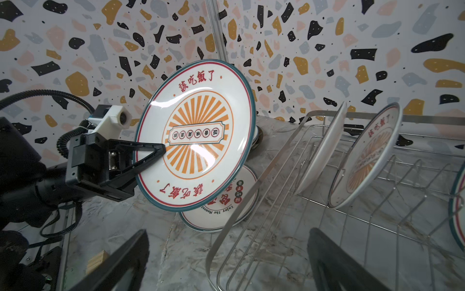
(1) how far is the inner sunburst plate at 197,117 away from the gripper tips
In cm, please.
Solution: Something like 18.0 centimeters.
